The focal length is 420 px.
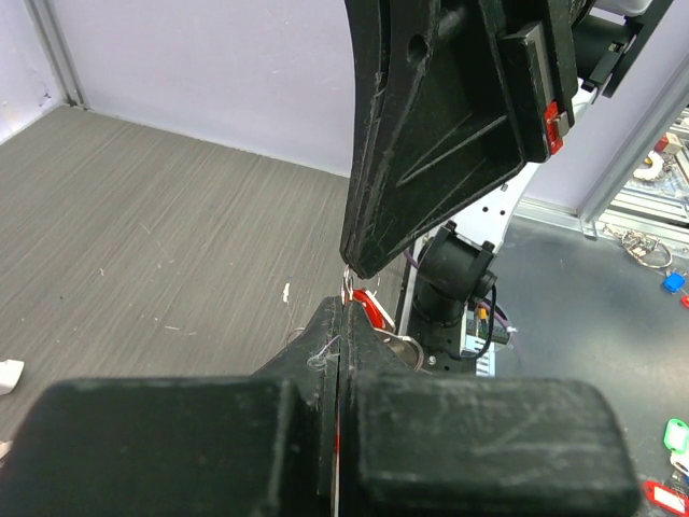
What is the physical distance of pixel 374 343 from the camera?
0.103 meters

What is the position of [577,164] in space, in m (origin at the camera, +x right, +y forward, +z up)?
(0.391, 0.701, 0.160)

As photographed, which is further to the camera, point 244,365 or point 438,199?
point 244,365

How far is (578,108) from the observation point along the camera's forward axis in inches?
16.41

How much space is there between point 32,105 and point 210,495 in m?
0.968

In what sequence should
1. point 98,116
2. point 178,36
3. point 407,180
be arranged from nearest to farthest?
point 407,180, point 178,36, point 98,116

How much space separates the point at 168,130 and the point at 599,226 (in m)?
0.806

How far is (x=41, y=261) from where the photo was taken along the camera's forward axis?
55.5 cm

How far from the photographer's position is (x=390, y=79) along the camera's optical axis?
5.67 inches

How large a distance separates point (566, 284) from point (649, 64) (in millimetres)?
326

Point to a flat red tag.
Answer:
(371, 307)

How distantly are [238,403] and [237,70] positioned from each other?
78.3cm

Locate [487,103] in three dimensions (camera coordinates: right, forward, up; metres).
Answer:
(0.052, 0.152, 0.056)

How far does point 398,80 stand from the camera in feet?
0.463

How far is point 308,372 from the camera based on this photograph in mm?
85

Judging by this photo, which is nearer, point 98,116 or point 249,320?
point 249,320

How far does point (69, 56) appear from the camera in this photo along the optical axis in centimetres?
77.3

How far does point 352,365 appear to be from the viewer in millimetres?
88
